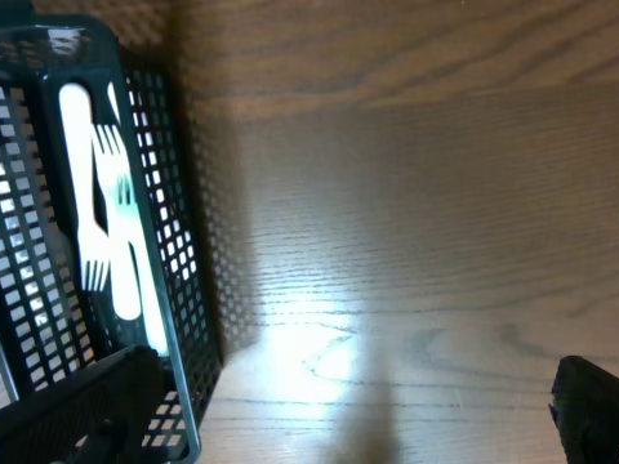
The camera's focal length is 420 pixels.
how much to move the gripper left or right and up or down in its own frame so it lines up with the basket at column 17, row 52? left 205 millimetres, then up 65 millimetres
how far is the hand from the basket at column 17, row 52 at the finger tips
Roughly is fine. roughly 293 millimetres
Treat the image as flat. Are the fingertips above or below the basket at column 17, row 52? below
